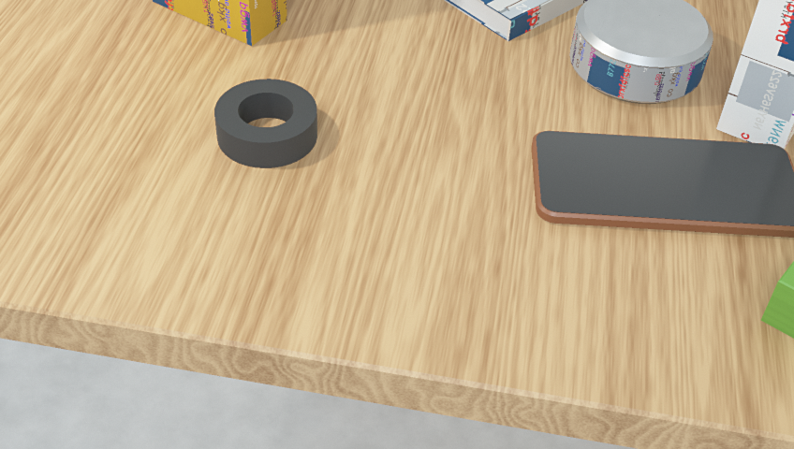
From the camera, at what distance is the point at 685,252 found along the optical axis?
1.822 ft

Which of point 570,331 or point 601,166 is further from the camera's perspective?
point 601,166

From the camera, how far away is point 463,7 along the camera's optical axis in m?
0.710

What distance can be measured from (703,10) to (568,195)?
234 mm

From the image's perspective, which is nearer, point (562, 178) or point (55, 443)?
point (562, 178)

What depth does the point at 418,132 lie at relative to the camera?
2.024ft

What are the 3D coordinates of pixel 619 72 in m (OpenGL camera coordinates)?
(0.135, 0.092, -0.630)

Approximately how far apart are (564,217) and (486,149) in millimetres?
73

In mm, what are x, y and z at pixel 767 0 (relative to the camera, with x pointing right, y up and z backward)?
(200, 121, -563)

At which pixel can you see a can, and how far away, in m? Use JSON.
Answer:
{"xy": [640, 49], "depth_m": 0.626}

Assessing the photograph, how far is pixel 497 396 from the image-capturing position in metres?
0.490

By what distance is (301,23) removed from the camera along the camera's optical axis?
0.692 metres

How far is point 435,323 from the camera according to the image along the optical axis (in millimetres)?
513

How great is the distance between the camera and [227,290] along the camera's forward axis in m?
0.523

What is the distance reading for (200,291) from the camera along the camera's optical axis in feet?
1.711

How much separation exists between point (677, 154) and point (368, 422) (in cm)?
98.4

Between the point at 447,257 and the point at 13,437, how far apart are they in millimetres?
1114

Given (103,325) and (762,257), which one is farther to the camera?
(762,257)
